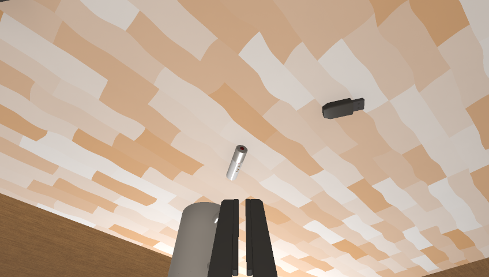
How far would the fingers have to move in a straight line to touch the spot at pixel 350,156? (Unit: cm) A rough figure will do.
Approximately 22 centimeters.
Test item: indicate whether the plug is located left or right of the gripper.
Right.
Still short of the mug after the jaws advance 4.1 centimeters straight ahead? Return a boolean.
True
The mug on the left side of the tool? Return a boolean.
True
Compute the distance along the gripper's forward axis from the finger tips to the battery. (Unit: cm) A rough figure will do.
Approximately 13 centimeters.
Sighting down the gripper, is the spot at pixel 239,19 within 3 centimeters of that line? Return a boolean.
False
